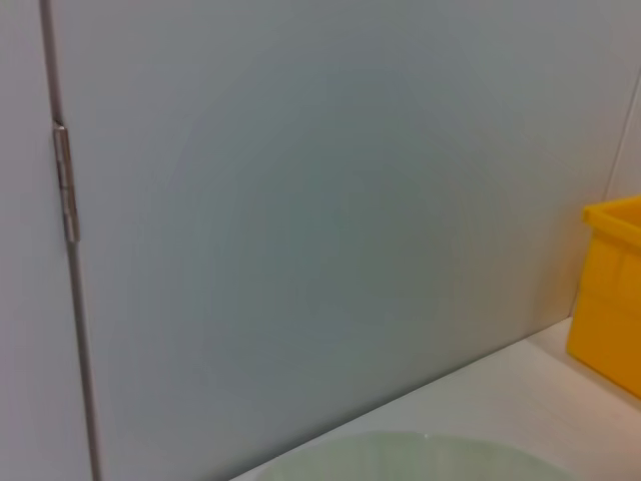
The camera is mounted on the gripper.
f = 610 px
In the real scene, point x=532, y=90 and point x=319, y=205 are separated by 6 inches, point to point.
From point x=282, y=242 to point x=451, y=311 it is 6 inches.
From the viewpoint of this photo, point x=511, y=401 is 16 inches away.
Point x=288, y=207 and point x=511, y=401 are 9 inches apart.
